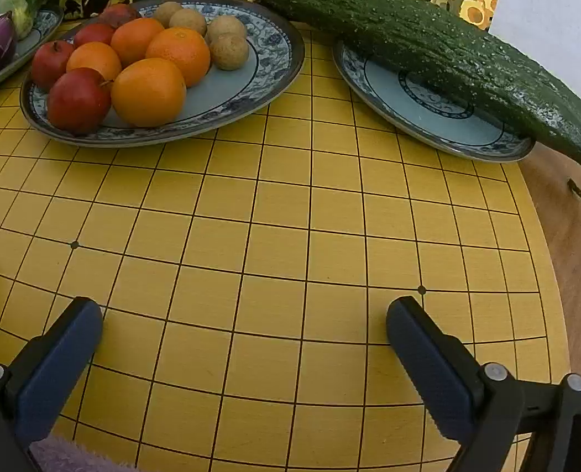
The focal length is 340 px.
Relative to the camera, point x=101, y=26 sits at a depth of 15.6 cm.
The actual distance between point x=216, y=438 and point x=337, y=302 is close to 6.3 cm.
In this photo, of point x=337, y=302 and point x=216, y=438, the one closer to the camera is point x=216, y=438.
